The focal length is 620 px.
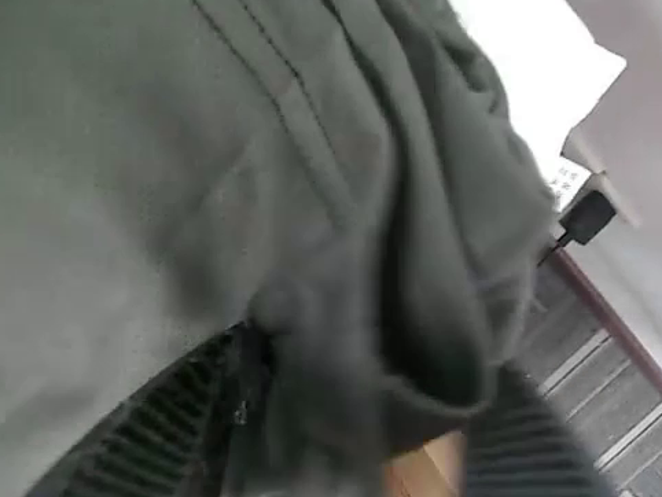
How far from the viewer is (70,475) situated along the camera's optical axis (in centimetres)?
8.5

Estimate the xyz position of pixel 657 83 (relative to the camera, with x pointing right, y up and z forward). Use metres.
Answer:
(0.293, 0.149, 0.579)

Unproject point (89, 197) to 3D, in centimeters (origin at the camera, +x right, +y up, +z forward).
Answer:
(-5.5, 1.2, 14.1)

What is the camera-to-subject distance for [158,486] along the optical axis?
0.290 ft

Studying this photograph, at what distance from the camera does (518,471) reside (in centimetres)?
8.9

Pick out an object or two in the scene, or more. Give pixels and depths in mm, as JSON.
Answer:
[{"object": "grey shirt", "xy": [150, 147], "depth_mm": 138}]

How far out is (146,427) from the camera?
0.320ft

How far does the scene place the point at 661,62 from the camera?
1.840ft

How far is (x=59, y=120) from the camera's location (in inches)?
5.47

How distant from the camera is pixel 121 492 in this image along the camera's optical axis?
8.6cm

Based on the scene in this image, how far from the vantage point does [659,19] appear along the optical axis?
0.535 meters
